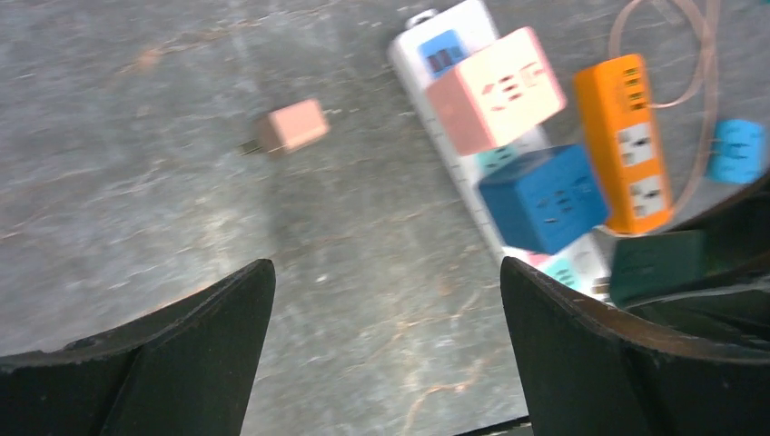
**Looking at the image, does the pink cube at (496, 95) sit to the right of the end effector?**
Yes.

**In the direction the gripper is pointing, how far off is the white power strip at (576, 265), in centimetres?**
I'd say 10.4 centimetres.

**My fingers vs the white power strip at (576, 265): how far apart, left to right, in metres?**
Best guess: 0.164 metres right.

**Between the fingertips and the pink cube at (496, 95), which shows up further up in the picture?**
In the picture, the pink cube at (496, 95) appears further up.

